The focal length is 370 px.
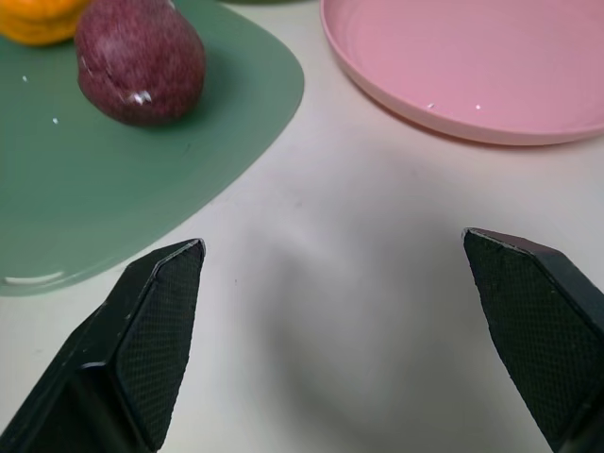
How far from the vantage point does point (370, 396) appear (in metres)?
0.13

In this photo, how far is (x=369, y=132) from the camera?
0.20 metres

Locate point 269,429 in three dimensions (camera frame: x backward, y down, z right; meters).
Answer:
(-0.127, 0.070, -0.010)

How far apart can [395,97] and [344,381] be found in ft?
0.44

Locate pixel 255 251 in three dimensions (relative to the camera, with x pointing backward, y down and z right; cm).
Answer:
(-16.2, 1.1, -1.8)

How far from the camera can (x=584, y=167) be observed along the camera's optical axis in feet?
0.59

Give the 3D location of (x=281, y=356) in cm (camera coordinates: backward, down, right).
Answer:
(-13.9, 4.9, -0.6)

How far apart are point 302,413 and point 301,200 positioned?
0.09 m

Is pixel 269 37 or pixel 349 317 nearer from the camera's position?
pixel 349 317

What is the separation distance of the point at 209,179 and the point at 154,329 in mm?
121

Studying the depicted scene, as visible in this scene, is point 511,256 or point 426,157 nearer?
point 511,256

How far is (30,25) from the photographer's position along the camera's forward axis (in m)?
0.20

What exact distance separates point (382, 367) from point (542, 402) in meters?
0.07

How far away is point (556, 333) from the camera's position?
66 mm

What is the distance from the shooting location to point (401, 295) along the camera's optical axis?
14.9 cm

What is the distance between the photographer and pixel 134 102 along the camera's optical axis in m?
0.16

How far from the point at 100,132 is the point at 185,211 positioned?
7.1 centimetres

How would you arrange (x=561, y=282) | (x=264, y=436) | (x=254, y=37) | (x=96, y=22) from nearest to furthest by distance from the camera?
(x=561, y=282) < (x=264, y=436) < (x=96, y=22) < (x=254, y=37)

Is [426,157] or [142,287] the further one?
[426,157]

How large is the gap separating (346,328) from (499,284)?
0.07m

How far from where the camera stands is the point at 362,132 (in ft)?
0.64

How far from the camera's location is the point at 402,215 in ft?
0.56

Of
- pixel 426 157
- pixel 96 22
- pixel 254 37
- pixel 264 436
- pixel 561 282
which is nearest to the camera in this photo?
pixel 561 282
